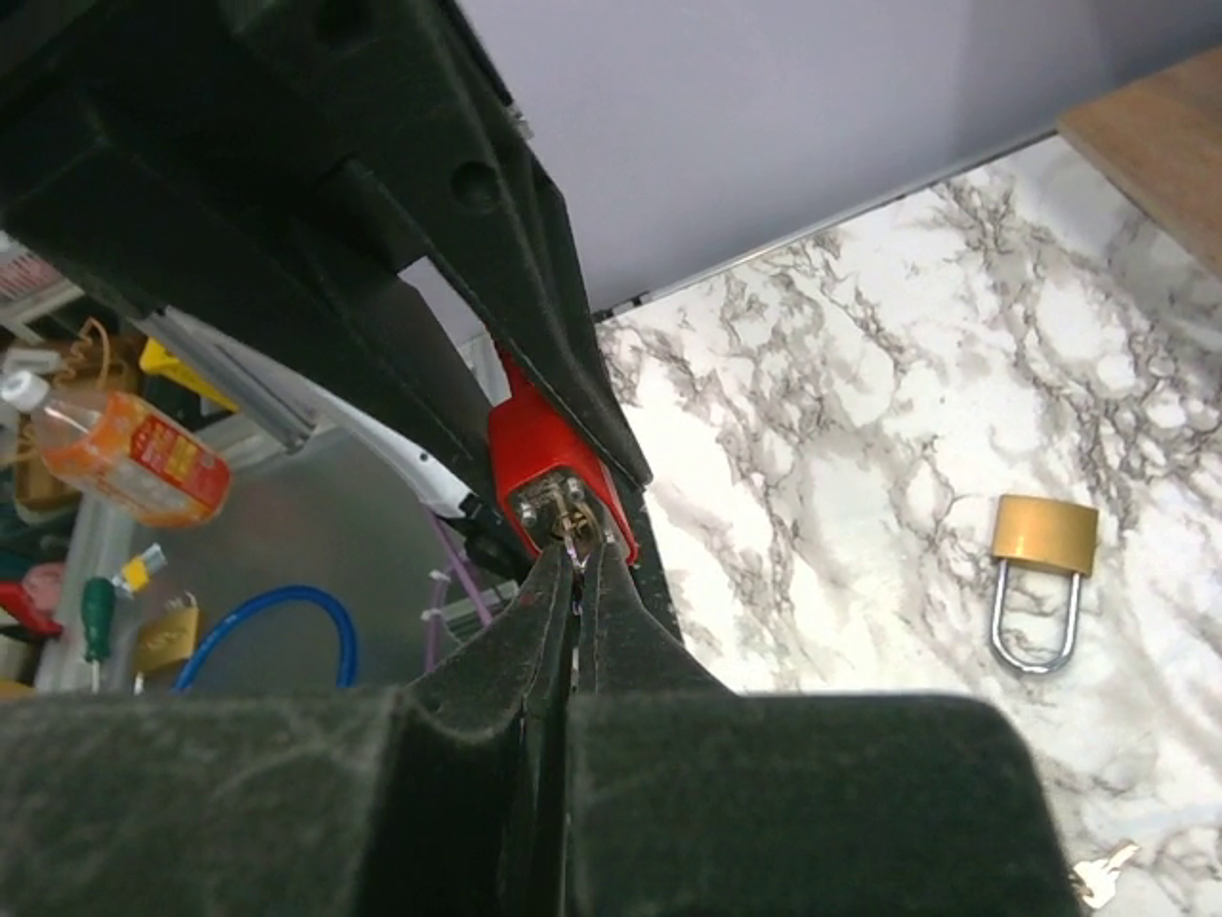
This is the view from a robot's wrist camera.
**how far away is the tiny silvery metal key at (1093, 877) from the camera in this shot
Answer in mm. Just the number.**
387

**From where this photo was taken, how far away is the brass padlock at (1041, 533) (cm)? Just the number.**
47.0

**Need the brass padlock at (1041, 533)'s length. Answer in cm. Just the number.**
11.3

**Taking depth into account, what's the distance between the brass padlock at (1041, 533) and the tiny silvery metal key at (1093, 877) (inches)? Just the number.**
7.5

